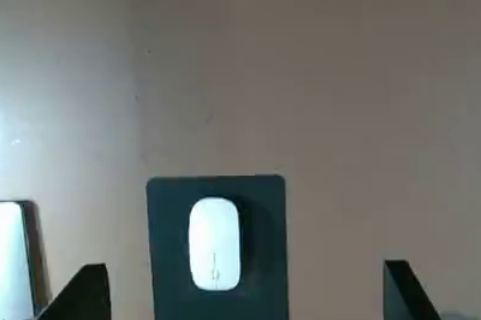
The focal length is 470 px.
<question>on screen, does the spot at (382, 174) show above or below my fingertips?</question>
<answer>above</answer>
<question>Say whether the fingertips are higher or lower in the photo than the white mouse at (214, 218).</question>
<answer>lower</answer>
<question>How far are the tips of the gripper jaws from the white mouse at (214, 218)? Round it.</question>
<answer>15 inches</answer>
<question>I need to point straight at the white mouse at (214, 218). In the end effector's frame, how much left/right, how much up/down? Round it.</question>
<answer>left: 2 inches, down: 5 inches</answer>
